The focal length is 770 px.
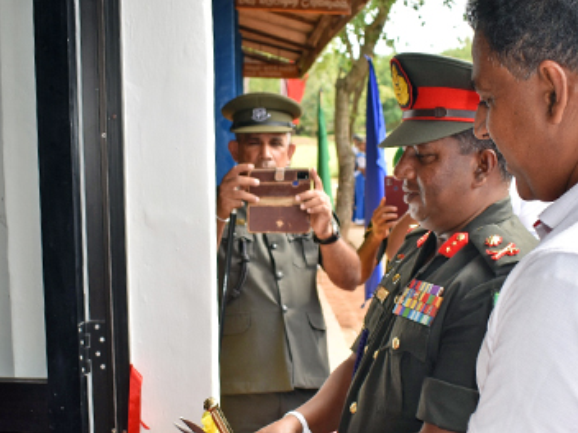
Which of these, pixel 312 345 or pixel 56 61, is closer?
pixel 56 61

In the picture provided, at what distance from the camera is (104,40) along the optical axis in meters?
1.99

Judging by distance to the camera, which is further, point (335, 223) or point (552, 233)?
point (335, 223)

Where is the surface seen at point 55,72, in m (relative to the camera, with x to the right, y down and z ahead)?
(-0.55, -0.33, 1.81)

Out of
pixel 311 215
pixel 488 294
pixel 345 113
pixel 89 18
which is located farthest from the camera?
pixel 345 113

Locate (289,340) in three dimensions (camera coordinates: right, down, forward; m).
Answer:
(0.00, 0.49, 3.01)

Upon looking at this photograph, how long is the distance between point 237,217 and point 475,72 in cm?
190

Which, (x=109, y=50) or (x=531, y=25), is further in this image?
(x=109, y=50)

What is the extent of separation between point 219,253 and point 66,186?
1.33m

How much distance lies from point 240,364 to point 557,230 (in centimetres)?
212

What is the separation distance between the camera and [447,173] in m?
1.90

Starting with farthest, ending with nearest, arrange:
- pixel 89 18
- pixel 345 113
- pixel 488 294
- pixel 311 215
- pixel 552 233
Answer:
pixel 345 113, pixel 311 215, pixel 89 18, pixel 488 294, pixel 552 233

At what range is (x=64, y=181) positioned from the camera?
5.94 feet

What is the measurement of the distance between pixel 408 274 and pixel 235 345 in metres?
1.20

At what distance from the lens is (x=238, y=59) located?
6797 mm

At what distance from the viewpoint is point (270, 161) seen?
10.8 ft

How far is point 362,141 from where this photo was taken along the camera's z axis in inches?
861

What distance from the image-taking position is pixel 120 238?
81.4 inches

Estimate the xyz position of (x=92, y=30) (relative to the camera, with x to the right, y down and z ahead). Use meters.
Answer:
(-0.49, -0.46, 1.92)

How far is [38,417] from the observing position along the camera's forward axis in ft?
6.24

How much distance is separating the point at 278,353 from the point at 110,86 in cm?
138

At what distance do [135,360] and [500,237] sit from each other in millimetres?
1039

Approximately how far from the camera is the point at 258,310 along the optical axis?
9.98 feet
